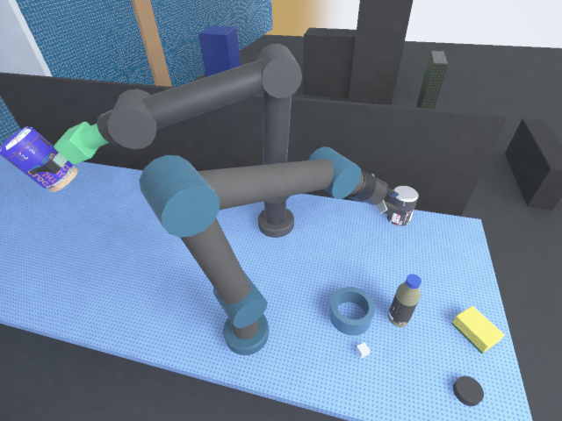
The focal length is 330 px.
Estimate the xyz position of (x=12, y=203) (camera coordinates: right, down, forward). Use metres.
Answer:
(-0.951, -0.023, 1.176)

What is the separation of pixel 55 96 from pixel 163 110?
107.0cm

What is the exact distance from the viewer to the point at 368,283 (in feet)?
2.916

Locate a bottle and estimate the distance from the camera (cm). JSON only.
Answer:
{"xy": [405, 301], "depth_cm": 72.6}

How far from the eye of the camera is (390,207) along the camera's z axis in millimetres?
801

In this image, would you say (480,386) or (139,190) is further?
(139,190)

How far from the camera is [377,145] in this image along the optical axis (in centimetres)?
117.3

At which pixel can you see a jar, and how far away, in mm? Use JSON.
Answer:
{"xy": [34, 156], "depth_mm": 744}

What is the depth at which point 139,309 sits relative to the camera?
0.850 meters

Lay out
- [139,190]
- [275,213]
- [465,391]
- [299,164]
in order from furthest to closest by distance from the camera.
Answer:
[139,190], [275,213], [465,391], [299,164]

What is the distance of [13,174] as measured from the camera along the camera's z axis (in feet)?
4.289

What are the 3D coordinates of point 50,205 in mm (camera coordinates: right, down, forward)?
(-808, -17, 1163)

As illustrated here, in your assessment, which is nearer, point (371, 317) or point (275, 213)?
point (371, 317)

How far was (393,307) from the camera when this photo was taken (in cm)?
77.1

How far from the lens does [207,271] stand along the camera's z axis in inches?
21.79

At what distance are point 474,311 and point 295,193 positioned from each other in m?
0.534

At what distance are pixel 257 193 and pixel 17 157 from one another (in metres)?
0.589

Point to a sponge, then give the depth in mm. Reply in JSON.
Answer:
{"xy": [477, 329], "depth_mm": 746}

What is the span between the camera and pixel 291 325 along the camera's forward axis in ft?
2.643

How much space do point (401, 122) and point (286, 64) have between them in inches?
22.21
